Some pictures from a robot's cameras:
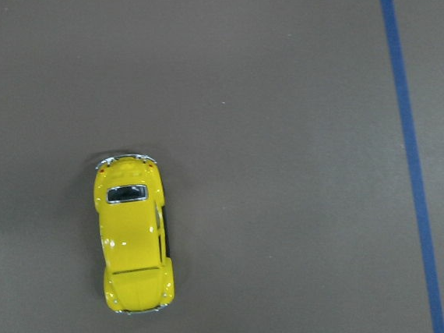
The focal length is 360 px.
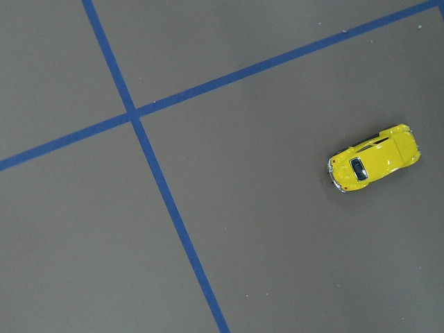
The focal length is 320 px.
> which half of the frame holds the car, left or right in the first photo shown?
Left
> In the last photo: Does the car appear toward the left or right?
Right
